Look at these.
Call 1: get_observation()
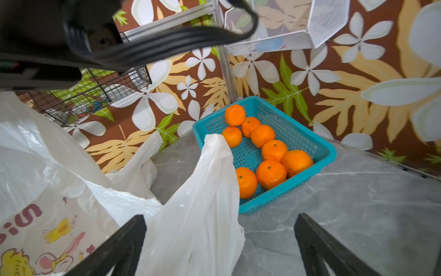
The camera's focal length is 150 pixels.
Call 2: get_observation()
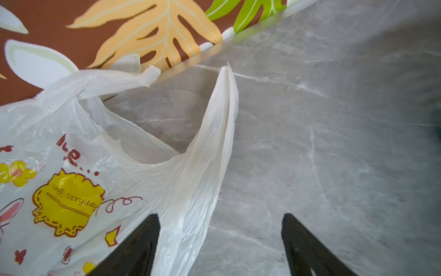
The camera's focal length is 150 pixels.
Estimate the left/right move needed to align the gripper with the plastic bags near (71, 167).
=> Should be 21.0 centimetres left.
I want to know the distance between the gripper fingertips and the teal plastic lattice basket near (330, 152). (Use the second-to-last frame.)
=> Approximately 32.4 centimetres.
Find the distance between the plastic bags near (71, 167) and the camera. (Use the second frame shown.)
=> 21.9 centimetres or so.
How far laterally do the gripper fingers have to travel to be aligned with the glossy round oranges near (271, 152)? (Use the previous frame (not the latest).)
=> 14.4 centimetres right.
